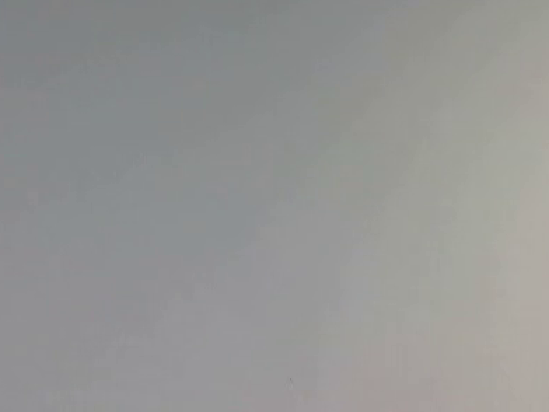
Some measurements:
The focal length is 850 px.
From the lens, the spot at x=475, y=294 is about 38.6 centimetres away.
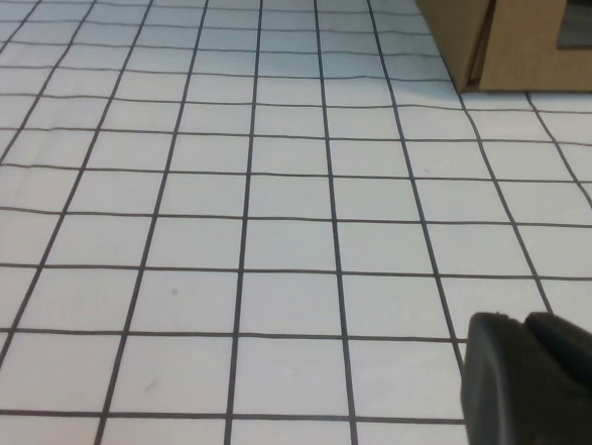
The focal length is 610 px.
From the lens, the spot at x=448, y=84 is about 43.9 centimetres away.
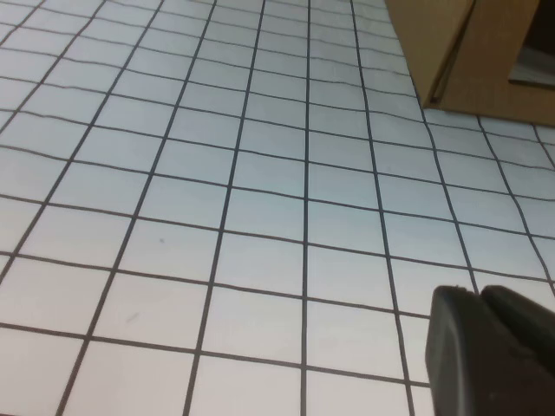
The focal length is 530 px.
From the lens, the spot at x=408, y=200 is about 33.8 centimetres away.
